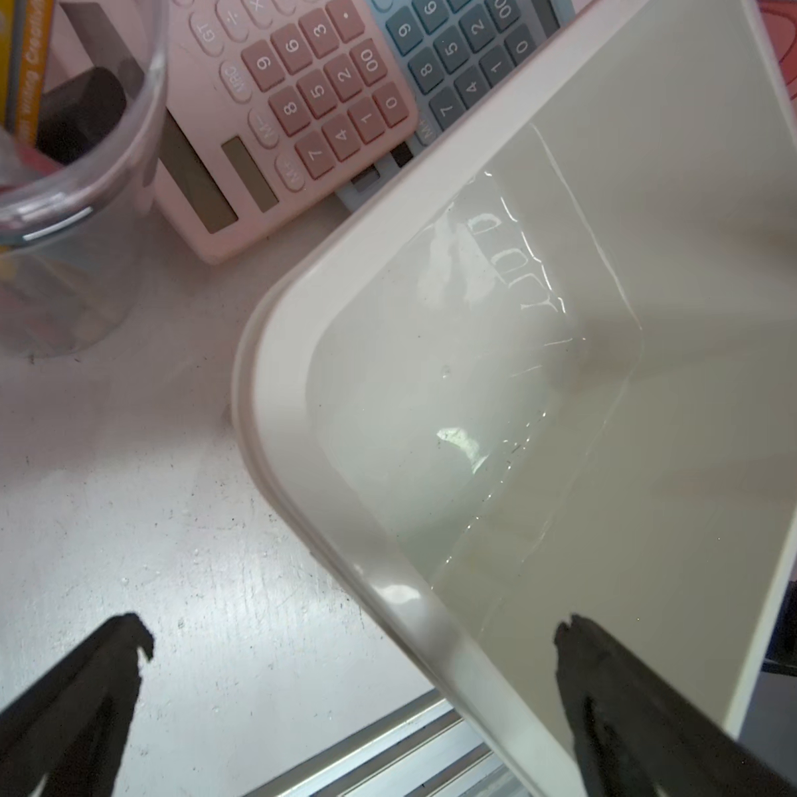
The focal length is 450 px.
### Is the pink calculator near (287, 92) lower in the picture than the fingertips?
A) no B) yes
A

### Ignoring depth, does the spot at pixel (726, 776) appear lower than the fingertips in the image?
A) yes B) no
A

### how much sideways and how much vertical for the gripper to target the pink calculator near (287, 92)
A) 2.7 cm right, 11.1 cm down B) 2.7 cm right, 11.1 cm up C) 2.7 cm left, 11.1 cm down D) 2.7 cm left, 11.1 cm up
D

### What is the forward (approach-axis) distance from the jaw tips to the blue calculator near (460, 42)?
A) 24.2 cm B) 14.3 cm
A

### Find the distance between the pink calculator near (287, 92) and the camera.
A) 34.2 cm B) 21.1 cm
B

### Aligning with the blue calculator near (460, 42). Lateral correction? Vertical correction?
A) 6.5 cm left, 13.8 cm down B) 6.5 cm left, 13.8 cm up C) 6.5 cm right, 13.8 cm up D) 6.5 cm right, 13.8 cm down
C

